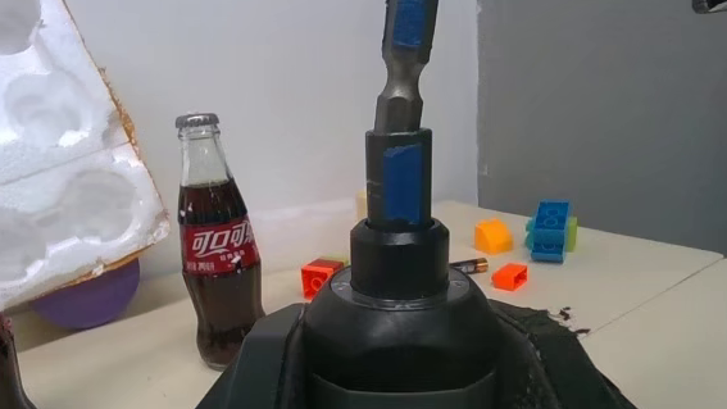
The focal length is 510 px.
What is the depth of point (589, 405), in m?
0.065
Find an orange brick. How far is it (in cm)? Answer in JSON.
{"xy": [494, 237], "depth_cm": 55.6}
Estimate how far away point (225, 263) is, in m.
0.355
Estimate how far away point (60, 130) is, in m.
0.404
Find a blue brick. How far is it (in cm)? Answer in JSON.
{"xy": [550, 228], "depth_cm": 51.2}
